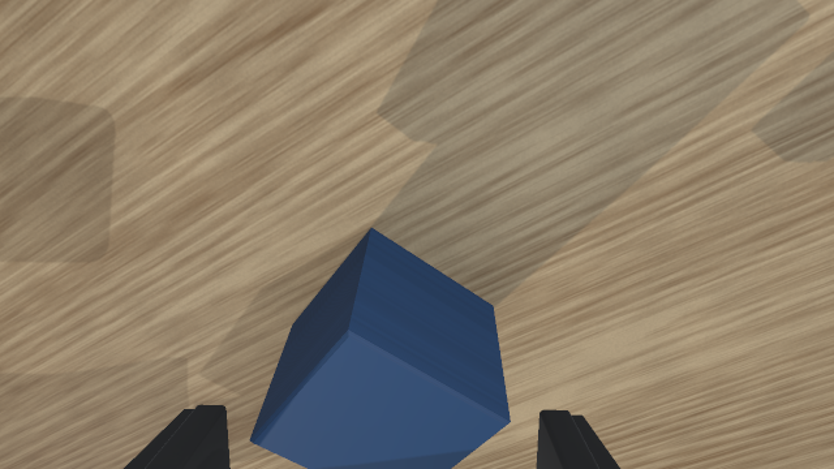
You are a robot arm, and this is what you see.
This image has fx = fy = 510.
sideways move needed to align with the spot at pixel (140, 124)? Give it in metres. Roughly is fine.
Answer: Left: 0.06m
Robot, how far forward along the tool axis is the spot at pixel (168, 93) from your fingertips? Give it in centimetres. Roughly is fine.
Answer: Approx. 1cm
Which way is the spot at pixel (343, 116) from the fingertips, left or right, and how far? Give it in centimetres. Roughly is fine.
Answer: Left: 1cm
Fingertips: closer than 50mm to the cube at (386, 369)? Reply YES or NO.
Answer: YES
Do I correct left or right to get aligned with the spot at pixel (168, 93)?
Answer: Left
